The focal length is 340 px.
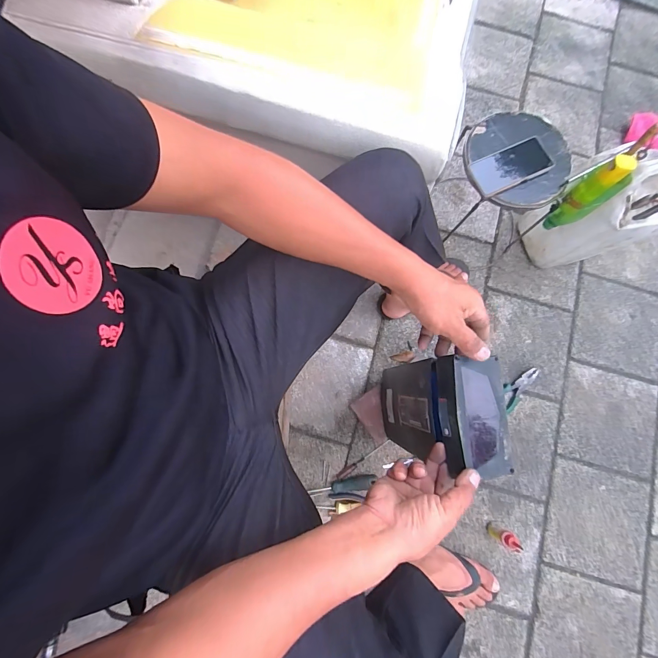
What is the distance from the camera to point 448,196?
95.5 cm

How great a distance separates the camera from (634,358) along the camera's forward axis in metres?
0.874

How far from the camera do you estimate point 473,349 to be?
412 mm

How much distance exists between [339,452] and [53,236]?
75.3 cm

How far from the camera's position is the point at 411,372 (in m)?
0.600

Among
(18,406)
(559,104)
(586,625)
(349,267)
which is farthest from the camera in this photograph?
(559,104)

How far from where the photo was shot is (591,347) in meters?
0.879

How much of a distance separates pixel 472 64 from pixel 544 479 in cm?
119.8

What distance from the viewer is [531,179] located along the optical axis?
66.6 cm

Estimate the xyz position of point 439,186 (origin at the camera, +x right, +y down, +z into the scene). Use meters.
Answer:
(0.313, -0.404, 0.954)

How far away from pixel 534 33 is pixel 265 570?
1572 mm

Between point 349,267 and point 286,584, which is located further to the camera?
point 349,267

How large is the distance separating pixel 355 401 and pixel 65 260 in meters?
0.682

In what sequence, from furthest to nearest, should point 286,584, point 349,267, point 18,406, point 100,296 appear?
1. point 349,267
2. point 286,584
3. point 100,296
4. point 18,406

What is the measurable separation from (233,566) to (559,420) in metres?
0.845

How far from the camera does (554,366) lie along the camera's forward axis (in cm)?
87.0

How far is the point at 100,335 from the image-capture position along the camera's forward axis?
20.5 centimetres

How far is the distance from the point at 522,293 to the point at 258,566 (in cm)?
89.0

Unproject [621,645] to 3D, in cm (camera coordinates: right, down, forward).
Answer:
(64.0, 69.3, 73.8)

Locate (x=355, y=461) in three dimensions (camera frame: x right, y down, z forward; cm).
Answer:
(6.4, 32.2, 81.6)

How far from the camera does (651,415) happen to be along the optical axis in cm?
84.4

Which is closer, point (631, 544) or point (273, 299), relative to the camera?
point (273, 299)

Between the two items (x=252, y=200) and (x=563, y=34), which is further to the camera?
(x=563, y=34)
